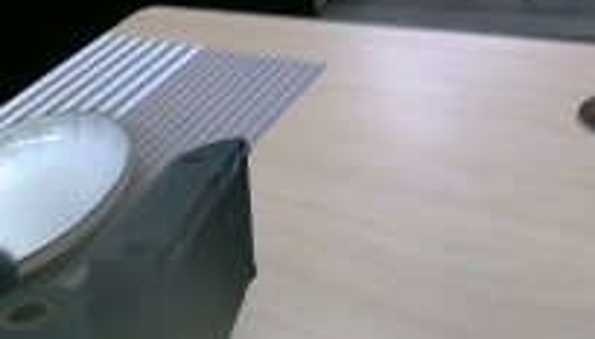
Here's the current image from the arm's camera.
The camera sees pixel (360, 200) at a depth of 0.42 m.
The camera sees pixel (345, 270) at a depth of 0.38 m.
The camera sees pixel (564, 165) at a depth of 0.39 m.
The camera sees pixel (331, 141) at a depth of 0.47 m.
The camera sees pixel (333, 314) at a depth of 0.35 m.
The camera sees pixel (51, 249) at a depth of 0.43 m.
